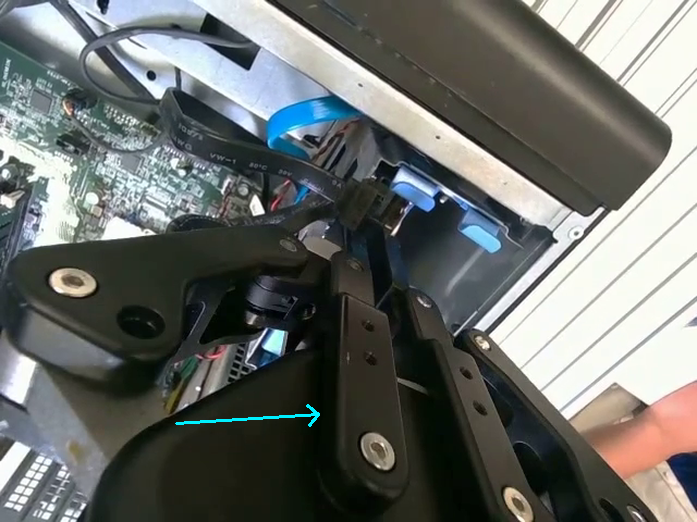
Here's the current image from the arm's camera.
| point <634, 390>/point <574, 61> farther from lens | point <634, 390> |
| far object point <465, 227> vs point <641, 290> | point <641, 290> |
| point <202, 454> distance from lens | 0.061 metres |
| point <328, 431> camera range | 0.069 metres |
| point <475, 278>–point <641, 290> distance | 0.264 metres |
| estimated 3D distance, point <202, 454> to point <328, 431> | 0.020 metres |
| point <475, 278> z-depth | 0.192 metres |
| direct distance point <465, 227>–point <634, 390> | 0.578 metres |
